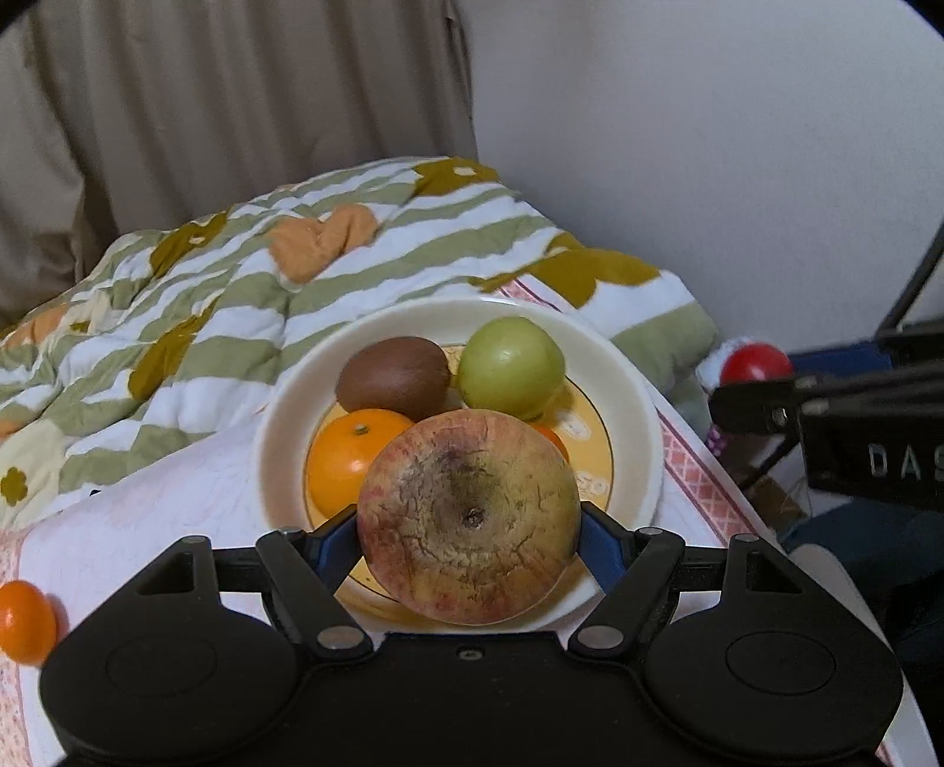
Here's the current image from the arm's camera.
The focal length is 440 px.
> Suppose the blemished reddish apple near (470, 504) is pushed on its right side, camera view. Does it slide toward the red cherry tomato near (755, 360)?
no
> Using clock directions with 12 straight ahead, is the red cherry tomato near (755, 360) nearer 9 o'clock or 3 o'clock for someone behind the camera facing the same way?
3 o'clock
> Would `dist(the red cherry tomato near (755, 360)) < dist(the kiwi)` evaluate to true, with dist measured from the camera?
yes
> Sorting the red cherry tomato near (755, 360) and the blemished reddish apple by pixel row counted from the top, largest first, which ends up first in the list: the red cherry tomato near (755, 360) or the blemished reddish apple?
the blemished reddish apple
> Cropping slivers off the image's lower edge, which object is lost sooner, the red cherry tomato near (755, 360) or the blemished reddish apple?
the blemished reddish apple
